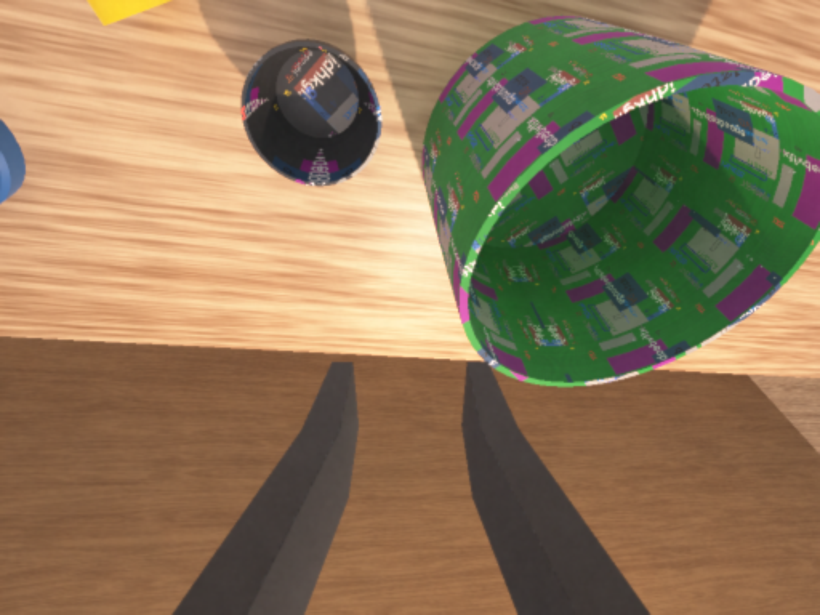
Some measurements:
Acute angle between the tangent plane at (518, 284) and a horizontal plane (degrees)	89
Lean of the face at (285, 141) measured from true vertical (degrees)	15
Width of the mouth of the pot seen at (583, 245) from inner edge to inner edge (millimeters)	170
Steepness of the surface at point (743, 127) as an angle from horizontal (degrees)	89
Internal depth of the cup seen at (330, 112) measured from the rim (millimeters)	48
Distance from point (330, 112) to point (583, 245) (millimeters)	223
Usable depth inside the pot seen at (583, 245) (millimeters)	146
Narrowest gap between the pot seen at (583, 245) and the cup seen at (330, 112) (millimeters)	37
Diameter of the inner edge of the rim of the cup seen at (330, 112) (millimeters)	72
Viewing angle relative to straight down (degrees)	43
